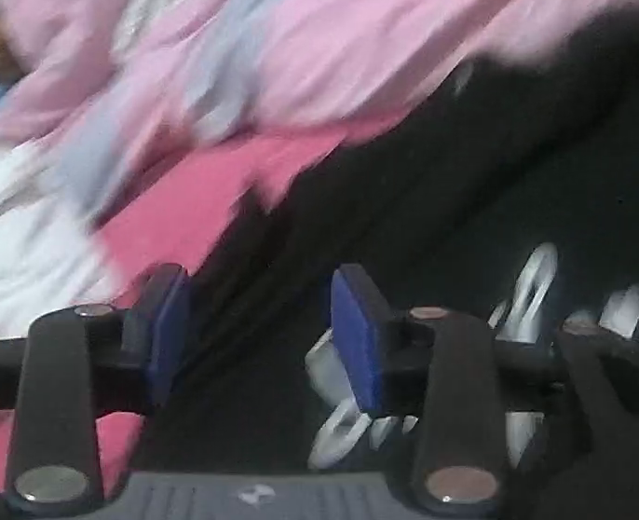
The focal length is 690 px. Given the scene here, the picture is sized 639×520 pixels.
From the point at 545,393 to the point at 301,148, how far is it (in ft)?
1.564

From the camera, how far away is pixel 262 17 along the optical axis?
57.1cm

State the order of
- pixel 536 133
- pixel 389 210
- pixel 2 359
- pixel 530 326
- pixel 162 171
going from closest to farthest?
pixel 2 359
pixel 530 326
pixel 536 133
pixel 389 210
pixel 162 171

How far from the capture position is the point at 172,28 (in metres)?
0.751

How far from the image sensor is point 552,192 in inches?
13.08

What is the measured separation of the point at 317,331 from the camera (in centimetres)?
40.2

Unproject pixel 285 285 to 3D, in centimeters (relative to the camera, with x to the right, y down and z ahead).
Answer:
(-2.1, 1.6, 44.4)

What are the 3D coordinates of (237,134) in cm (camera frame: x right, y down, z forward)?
(-7.7, -11.9, 64.9)

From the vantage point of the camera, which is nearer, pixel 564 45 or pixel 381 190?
pixel 564 45

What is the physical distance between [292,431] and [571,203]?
0.184 metres

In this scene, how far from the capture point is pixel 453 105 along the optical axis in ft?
1.335

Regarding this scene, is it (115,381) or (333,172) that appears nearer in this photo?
(115,381)

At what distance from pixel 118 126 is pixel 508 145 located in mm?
481

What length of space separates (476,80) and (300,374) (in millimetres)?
198

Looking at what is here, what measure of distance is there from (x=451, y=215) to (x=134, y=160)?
441 millimetres

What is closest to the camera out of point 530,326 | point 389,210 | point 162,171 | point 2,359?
point 2,359

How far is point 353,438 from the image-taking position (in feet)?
1.089

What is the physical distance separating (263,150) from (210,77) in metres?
0.096

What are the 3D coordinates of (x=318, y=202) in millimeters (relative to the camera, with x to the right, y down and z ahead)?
(-1, -38, 454)

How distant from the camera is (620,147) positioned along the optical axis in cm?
31.3

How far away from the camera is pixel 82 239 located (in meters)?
0.679

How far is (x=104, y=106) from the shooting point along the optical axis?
737 mm
